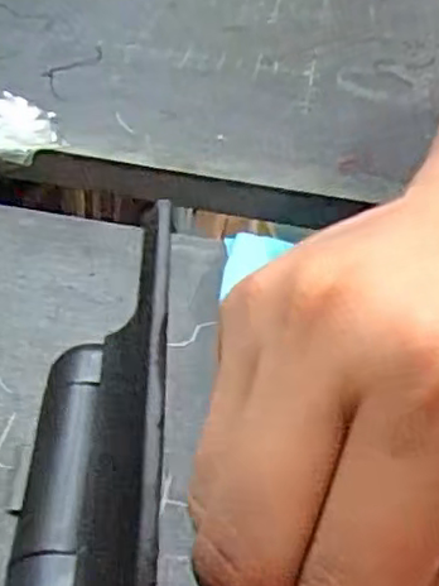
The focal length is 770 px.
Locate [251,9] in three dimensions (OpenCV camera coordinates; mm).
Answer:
(19, -179, 506)

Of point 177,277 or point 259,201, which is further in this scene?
point 259,201

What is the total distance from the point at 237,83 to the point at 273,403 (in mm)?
313

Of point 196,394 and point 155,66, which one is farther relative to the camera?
point 155,66

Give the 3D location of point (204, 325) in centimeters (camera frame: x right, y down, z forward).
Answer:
(-0.5, 1.1, 26.5)

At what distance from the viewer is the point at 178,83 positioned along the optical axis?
1.367 feet

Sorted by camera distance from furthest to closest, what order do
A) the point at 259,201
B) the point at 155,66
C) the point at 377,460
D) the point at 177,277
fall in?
1. the point at 155,66
2. the point at 259,201
3. the point at 177,277
4. the point at 377,460

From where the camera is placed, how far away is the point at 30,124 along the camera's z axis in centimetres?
35.7

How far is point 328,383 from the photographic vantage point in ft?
0.433

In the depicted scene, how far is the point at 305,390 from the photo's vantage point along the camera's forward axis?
0.133 meters

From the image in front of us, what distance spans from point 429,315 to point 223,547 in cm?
5.2

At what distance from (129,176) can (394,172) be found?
0.389ft

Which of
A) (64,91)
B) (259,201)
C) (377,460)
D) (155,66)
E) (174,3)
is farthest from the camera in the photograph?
(174,3)

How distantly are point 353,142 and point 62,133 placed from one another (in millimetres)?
137

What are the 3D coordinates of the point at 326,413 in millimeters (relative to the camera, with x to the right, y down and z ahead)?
(18, 20, 131)

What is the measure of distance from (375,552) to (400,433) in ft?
0.065

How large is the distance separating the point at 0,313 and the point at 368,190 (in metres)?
0.169

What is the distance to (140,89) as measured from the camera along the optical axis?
16.08 inches

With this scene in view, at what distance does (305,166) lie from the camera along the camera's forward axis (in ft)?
1.168

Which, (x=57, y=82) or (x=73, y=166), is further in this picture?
(x=57, y=82)

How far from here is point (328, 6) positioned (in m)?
0.518

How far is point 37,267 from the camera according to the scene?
0.282 metres

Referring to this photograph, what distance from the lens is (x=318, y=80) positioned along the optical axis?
17.09 inches
